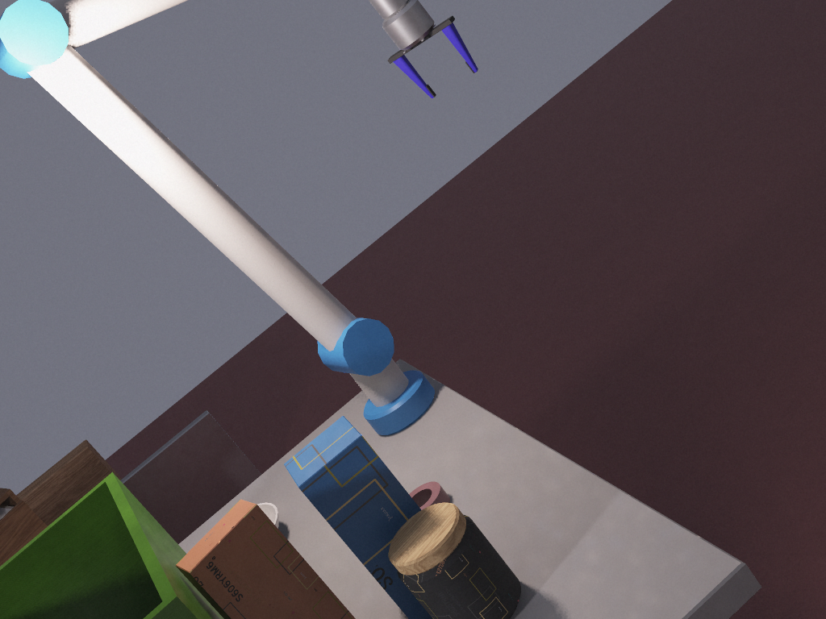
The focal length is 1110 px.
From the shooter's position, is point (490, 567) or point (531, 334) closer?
point (490, 567)

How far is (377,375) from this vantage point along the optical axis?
1.400m

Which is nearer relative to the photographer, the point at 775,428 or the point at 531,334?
the point at 775,428

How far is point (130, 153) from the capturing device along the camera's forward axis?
125.7 cm

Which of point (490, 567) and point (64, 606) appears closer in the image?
point (490, 567)

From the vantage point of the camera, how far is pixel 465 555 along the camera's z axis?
0.931 m

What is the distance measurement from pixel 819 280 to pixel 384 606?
208.6cm

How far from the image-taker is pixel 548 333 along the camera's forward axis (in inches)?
140.51

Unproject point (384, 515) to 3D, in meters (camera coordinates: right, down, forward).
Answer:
(-0.026, 0.185, 0.998)

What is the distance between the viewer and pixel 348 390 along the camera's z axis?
13.879ft

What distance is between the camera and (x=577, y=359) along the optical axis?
3.301m

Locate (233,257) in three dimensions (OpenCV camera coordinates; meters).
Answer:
(-0.214, -0.062, 1.324)

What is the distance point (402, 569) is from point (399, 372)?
19.78 inches

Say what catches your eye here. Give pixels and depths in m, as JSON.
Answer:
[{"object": "box", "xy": [358, 502], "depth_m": 0.988}]

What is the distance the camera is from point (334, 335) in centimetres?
137.4

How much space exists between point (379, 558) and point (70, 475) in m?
3.475

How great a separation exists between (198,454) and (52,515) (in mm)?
849

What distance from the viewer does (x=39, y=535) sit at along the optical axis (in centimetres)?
119.1
